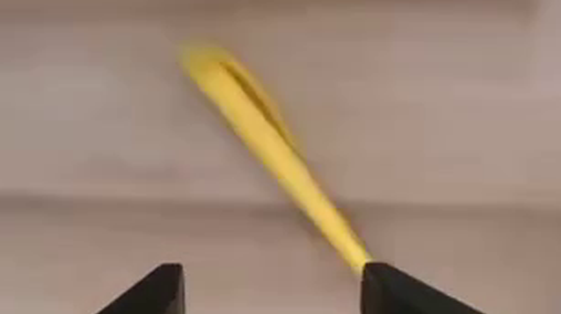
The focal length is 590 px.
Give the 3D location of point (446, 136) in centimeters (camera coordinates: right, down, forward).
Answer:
(6.2, -0.8, 23.0)

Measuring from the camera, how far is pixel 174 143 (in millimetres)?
218

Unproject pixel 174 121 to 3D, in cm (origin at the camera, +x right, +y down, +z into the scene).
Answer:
(-3.9, -1.3, 21.6)

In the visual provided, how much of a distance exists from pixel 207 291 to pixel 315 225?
0.167 feet

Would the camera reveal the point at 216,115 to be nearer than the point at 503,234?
Yes

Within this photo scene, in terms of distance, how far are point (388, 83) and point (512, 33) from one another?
0.154ft

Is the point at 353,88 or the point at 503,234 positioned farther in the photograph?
the point at 503,234

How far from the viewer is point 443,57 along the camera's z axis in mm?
222

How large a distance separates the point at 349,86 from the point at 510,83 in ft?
0.195

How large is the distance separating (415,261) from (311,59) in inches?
3.63

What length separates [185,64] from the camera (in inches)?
8.29

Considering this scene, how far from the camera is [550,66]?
0.228m

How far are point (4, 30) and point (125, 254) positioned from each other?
94 millimetres

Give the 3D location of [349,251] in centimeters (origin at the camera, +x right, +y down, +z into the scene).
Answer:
(2.6, 3.7, 23.1)

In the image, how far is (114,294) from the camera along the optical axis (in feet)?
0.758

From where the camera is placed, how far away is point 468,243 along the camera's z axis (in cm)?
24.2

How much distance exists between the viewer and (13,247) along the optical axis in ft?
0.725

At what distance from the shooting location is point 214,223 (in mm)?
228

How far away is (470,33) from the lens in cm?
22.1

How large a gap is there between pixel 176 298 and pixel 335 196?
14.6 cm
